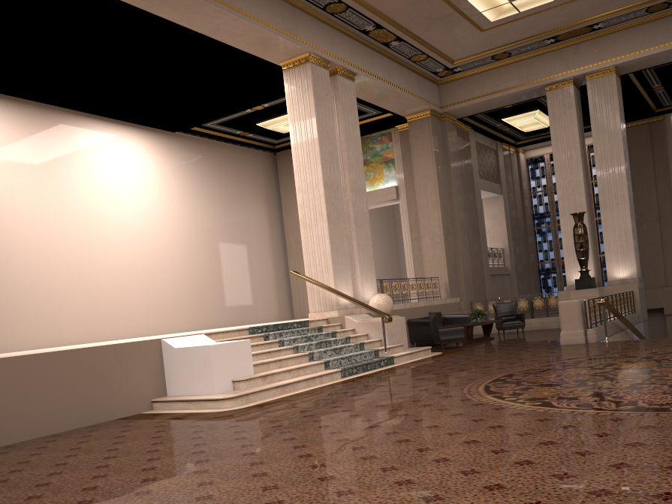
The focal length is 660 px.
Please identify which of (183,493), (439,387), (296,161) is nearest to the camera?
(183,493)

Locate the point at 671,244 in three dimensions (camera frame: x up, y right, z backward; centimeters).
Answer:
(25, 1118, -2196)

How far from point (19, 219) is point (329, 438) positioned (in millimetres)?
11077

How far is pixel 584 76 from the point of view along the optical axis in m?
17.3

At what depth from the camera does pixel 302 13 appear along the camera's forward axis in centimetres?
1375

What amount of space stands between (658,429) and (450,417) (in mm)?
1838

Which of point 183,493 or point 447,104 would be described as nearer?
point 183,493

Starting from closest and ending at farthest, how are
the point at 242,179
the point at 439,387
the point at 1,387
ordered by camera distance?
1. the point at 1,387
2. the point at 439,387
3. the point at 242,179

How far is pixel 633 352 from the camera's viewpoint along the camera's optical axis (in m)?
9.58

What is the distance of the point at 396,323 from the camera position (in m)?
13.2

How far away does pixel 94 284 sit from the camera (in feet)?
50.6

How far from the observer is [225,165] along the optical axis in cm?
1986

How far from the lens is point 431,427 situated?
18.2 feet

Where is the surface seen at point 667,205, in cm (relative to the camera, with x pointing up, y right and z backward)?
(154, 1104, -2206)

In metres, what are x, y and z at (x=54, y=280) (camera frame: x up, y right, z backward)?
(-0.63, -6.15, -14.57)

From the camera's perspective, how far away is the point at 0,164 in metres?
14.0

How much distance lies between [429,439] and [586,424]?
1.20m

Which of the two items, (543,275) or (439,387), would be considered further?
(543,275)

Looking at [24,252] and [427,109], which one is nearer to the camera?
[24,252]

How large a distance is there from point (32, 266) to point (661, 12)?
15.4 m

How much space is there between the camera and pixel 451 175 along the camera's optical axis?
19081 mm

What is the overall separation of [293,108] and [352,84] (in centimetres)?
187

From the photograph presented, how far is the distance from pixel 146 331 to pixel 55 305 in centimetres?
253
